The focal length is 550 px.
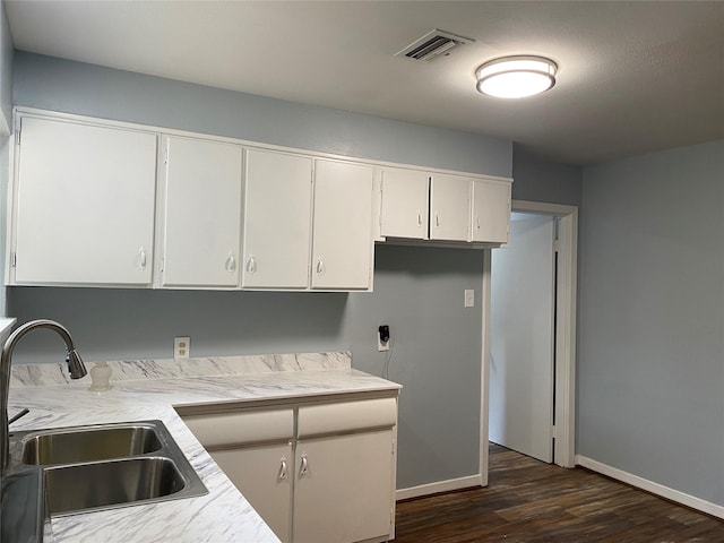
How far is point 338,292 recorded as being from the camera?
3.37 m

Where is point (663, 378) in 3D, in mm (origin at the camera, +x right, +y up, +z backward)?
(2105, -746, -3840)

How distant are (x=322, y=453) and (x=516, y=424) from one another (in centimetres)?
261

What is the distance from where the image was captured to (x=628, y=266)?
13.5 ft

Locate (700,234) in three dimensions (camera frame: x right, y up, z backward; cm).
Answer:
(225, 24, -366)

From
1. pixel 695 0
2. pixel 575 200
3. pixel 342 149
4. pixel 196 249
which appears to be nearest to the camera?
pixel 695 0

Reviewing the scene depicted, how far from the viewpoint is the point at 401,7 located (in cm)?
196

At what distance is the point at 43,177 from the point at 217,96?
93cm

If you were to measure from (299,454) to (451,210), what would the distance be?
1702 millimetres

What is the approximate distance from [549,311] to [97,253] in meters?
3.42

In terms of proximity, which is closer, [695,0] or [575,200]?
[695,0]

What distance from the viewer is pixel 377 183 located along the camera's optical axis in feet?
10.5

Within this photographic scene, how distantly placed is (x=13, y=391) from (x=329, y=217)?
173cm

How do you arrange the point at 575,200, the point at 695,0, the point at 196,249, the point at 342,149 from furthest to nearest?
the point at 575,200 > the point at 342,149 > the point at 196,249 > the point at 695,0

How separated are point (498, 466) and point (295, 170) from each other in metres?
2.92

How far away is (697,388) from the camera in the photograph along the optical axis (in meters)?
3.63

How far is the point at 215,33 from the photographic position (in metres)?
2.22

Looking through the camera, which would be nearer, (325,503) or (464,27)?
(464,27)

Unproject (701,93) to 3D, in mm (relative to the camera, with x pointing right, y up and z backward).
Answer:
(1724, 903, -2789)

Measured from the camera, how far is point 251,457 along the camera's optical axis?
8.46 ft

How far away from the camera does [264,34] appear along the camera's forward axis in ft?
7.28

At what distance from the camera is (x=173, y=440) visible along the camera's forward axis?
1.82m

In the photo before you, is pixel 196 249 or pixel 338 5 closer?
pixel 338 5
